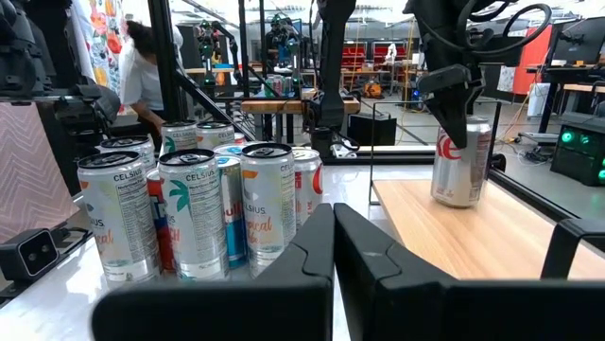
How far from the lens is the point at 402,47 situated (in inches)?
166.01

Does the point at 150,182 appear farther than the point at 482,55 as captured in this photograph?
No

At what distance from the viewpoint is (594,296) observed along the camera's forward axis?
0.035 m

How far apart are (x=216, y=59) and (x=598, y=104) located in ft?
12.959

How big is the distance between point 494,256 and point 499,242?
0.130 feet

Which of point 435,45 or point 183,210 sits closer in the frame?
point 183,210

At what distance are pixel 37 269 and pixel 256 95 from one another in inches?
74.33

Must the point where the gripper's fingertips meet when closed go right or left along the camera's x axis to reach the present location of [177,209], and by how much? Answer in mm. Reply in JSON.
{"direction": "left", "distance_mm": 130}

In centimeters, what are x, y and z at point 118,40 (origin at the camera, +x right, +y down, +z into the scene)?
(-155.2, -110.7, 258.5)

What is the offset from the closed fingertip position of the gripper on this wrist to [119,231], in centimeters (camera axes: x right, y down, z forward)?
(-18.9, 4.1, 19.1)

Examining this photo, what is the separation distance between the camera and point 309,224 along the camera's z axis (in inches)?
3.42

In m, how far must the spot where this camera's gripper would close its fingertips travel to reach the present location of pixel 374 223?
0.410

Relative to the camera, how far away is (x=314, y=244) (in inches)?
2.91

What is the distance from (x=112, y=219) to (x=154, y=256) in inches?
2.86

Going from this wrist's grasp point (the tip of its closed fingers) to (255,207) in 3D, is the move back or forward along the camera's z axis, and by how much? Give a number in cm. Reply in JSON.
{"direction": "forward", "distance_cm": 22.2}

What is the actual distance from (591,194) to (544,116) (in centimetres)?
141.1

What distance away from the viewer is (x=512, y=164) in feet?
11.100

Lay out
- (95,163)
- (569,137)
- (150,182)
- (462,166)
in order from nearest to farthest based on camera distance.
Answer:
(95,163) → (150,182) → (462,166) → (569,137)

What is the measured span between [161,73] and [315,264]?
763 millimetres

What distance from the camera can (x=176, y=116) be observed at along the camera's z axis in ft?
2.431

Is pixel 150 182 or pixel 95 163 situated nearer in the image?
pixel 95 163

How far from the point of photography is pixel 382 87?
14.178 feet

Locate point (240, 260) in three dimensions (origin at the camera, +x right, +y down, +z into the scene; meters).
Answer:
(-0.075, 0.111, 0.382)

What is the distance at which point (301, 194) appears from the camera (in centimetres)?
41.2

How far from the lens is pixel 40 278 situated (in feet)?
1.219

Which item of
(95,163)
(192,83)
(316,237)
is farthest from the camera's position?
(192,83)

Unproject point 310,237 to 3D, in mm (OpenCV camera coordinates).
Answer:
(2, 17, 78)
